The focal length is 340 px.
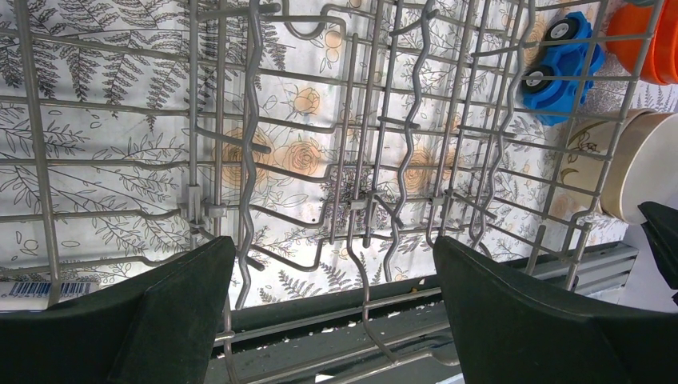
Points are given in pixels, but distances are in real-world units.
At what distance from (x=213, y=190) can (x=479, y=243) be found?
267 mm

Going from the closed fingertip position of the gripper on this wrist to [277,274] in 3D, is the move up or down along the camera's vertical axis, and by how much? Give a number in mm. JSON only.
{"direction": "down", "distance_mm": 42}

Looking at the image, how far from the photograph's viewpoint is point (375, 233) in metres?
0.297

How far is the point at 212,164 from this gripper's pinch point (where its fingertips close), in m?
0.102

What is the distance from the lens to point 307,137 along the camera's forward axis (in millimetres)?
239

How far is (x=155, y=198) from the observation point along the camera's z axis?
204mm

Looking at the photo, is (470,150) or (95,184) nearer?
(95,184)

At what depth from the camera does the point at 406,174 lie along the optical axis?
0.965 feet

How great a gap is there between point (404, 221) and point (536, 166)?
18.8 centimetres

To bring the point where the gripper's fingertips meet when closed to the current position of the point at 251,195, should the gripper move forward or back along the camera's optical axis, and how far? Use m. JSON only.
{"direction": "forward", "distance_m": 0.083}

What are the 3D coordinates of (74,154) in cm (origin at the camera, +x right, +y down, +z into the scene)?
(-13.9, -2.2, 17.8)

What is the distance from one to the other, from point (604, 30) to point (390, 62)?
0.289 m

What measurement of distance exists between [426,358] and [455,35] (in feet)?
1.093

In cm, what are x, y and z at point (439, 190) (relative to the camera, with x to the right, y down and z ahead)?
(9.1, -0.5, 31.8)

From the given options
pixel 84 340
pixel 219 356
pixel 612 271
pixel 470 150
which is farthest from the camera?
pixel 612 271

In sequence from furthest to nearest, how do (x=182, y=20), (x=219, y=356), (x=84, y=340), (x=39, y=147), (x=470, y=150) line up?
(x=470, y=150), (x=219, y=356), (x=182, y=20), (x=39, y=147), (x=84, y=340)

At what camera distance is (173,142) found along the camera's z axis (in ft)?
0.654

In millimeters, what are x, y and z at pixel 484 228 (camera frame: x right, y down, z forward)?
(146, 33, 350)

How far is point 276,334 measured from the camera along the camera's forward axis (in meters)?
0.281

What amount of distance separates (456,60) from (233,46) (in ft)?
0.591

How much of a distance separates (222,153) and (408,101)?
0.150 metres

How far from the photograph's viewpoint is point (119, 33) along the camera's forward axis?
0.565 feet

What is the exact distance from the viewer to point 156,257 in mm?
214

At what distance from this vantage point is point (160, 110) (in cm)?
17.7

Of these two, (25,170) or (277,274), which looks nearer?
(25,170)

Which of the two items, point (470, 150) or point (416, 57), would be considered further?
point (470, 150)

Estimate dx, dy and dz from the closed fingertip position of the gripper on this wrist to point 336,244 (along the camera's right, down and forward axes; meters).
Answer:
(-0.001, 0.021, 0.131)
